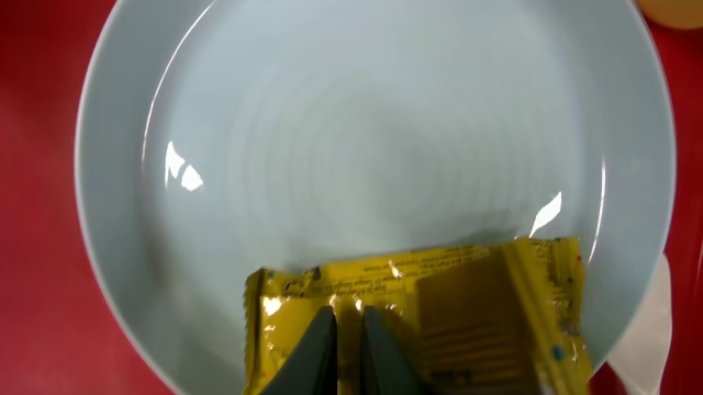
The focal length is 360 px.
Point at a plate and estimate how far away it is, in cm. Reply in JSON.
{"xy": [313, 132], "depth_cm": 12.2}
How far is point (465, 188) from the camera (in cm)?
13.1
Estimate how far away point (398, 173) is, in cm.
12.7
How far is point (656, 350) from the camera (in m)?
0.14
